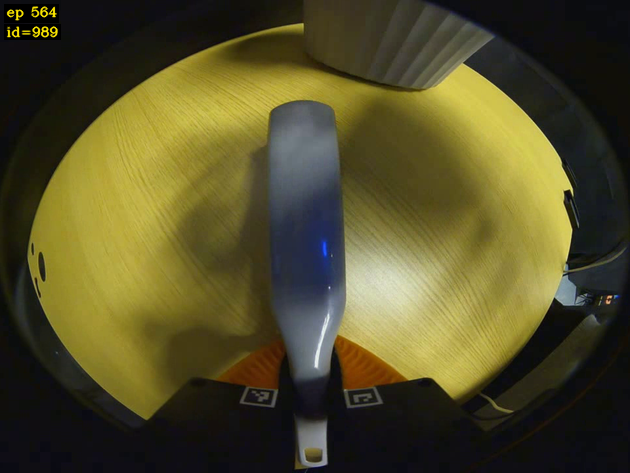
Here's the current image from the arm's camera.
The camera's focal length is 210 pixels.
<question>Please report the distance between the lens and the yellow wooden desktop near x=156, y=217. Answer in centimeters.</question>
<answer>14.7cm</answer>
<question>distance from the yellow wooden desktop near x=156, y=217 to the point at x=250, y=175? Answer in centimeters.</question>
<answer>9.8cm</answer>
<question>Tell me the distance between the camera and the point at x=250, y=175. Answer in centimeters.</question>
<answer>15.1cm</answer>
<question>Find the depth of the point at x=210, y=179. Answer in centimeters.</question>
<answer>15.0cm</answer>
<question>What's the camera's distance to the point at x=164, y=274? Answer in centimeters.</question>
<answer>14.9cm</answer>
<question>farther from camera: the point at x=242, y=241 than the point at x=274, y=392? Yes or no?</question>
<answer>yes</answer>
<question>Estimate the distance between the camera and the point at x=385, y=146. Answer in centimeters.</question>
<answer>15.9cm</answer>
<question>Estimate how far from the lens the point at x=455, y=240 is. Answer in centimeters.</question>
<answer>16.1cm</answer>
